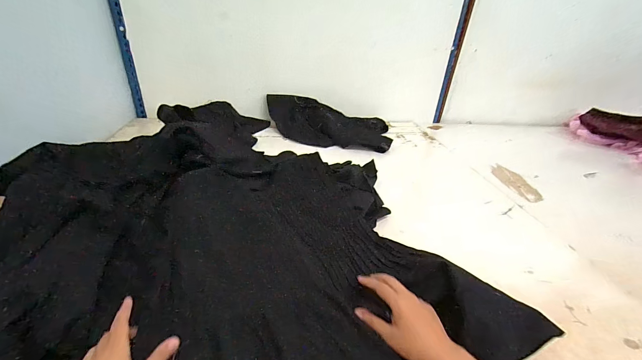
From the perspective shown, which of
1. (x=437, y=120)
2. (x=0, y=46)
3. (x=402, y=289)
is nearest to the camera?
(x=402, y=289)

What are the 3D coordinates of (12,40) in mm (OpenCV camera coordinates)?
(-658, -298, 621)

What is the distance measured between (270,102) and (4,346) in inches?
38.58

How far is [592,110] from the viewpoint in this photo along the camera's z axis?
1.392 metres

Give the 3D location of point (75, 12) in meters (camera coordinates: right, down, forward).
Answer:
(-0.681, -0.466, 0.808)

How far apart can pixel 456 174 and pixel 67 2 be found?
4.038 ft

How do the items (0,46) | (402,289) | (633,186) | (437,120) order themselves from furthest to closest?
(437,120)
(633,186)
(0,46)
(402,289)

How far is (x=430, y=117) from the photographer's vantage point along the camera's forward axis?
133.5 cm

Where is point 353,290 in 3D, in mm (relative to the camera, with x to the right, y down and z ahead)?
(48, 160, 421)

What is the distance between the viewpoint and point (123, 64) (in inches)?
41.92

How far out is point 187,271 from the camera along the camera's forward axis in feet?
1.312

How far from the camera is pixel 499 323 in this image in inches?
15.64

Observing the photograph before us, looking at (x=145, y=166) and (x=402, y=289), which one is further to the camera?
(x=145, y=166)

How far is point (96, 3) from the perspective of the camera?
90.6 cm

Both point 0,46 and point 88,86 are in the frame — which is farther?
point 88,86

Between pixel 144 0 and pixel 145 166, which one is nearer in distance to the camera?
pixel 145 166

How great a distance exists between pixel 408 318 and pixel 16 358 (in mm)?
465

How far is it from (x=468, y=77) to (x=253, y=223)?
1612mm

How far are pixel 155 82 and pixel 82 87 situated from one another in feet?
0.938

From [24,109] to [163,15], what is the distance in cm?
57.5

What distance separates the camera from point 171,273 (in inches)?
15.74

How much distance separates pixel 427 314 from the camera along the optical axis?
1.240 feet

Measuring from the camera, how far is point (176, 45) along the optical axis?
1088 millimetres
